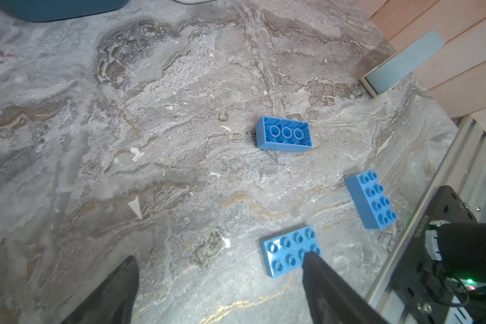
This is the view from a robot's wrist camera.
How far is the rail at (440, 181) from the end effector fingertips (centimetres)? 42.2
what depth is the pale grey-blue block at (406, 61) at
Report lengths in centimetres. 30.4
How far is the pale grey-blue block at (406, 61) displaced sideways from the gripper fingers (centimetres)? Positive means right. +27.9
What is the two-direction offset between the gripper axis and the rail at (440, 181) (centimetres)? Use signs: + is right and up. +35.4, -10.4
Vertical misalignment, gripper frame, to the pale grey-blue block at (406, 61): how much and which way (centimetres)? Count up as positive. +6.0
